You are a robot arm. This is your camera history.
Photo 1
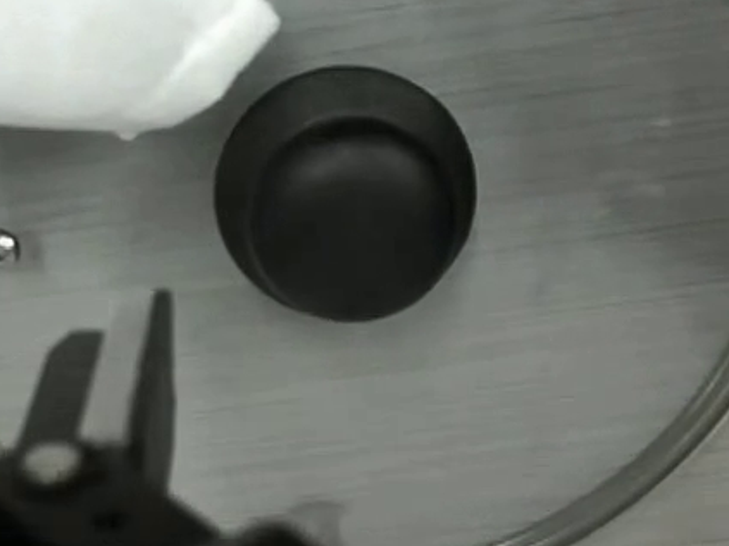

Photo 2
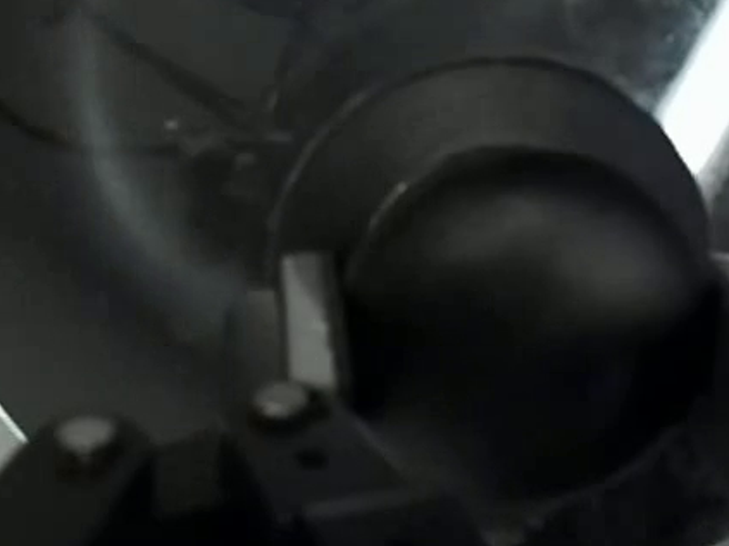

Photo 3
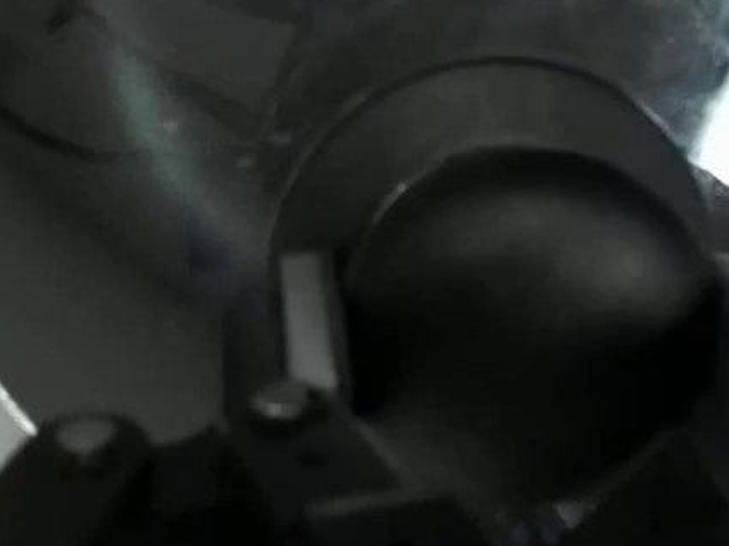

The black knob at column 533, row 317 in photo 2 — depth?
Its depth is about 15.1 cm.
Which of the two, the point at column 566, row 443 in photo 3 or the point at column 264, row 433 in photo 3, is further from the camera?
It's the point at column 566, row 443 in photo 3.
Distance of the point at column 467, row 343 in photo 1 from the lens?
Its depth is about 33.7 cm.
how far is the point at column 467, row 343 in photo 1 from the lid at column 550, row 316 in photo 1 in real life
The distance is about 2.3 cm.
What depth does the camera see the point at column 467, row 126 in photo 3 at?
16.0 cm from the camera.
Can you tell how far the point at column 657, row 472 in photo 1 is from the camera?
Maybe 35.3 cm.
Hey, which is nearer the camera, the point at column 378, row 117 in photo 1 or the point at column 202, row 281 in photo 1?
That's the point at column 378, row 117 in photo 1.
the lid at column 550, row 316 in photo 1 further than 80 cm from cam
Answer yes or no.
no
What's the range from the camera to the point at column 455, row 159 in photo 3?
It's roughly 15.6 cm from the lens.
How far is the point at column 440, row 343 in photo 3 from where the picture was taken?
Approximately 15.3 cm.
